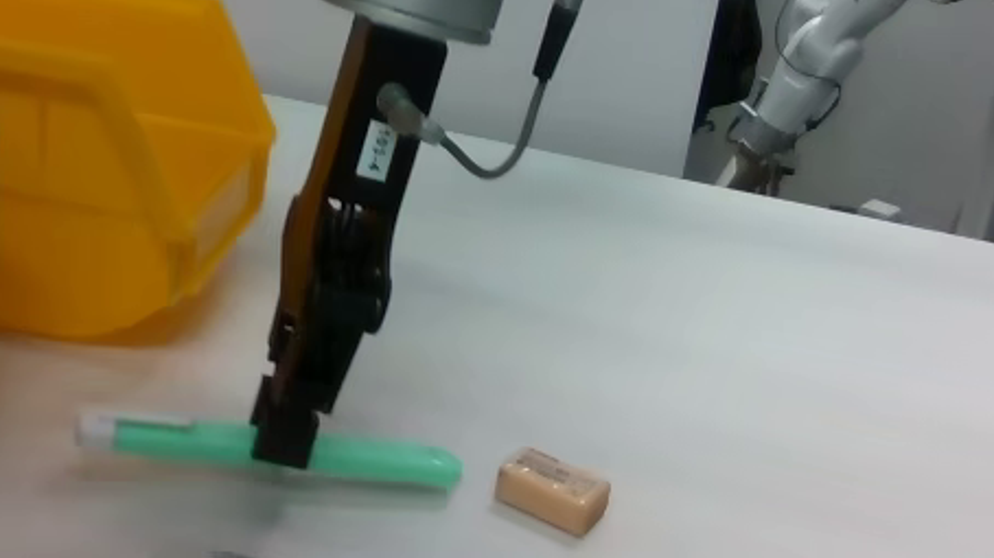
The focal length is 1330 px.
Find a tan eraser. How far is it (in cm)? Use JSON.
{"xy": [539, 484], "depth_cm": 44.1}
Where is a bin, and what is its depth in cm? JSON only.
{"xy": [119, 95], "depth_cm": 47.6}
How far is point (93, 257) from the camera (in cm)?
50.3
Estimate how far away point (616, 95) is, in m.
0.869
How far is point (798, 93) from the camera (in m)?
1.940
